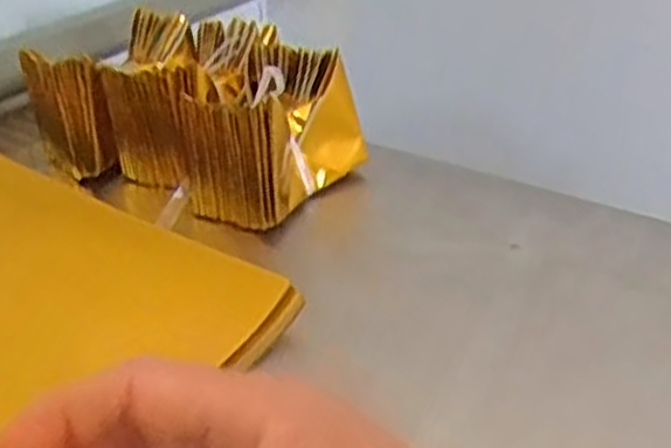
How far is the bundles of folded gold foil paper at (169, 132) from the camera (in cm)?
57.1
